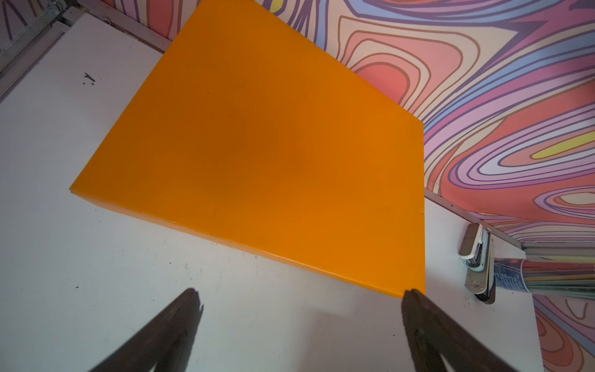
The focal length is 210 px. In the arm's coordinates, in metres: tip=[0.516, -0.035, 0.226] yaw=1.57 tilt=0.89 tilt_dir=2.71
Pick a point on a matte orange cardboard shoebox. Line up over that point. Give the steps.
Matte orange cardboard shoebox: pixel (263, 154)
Where the gripper would land: (225, 272)
Offset right in the picture ≈ 0.006 m
Offset up in the picture ≈ 0.106 m
Picture right, in the arm's axes = (cos(yaw), sin(yaw)) = (cos(1.57), sin(1.57)) = (0.001, 1.000)
Picture up, in the arm's axes = (-sin(yaw), cos(yaw)) = (-1.000, 0.001)
Move = offset right * picture right + offset up * picture up = 0.006 * (0.001, 1.000) + 0.106 * (-1.000, 0.001) = (-0.106, 0.006) m
Target = tip + move = (0.516, -0.035) + (-0.106, 0.006) = (0.410, -0.029) m
Distance to move = sqrt((-0.106)^2 + 0.006^2) = 0.106 m
Lined up before the move (within 0.02 m)? 0.106 >= 0.02, so no
